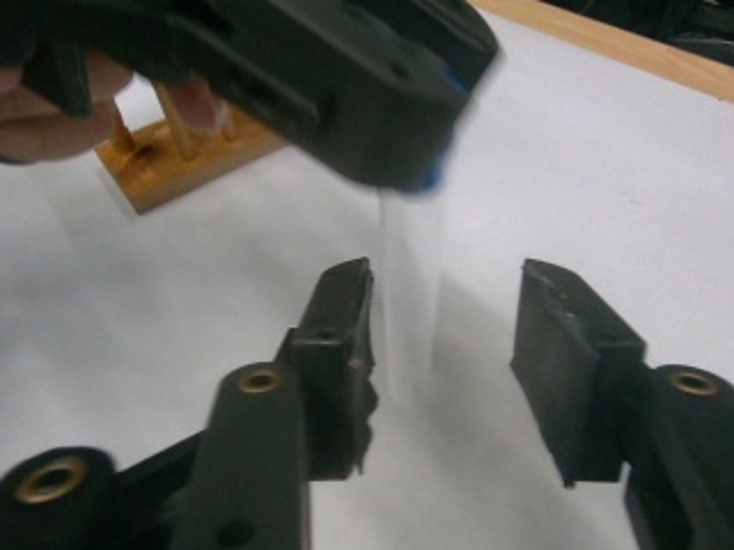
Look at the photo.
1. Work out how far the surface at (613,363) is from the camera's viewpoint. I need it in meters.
Roughly 0.071 metres
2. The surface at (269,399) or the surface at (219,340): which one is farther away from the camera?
The surface at (219,340)
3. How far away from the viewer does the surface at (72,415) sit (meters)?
Roughly 0.230 metres
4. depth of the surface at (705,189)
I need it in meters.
Roughly 0.297 metres
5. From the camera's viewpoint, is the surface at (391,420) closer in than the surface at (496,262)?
Yep
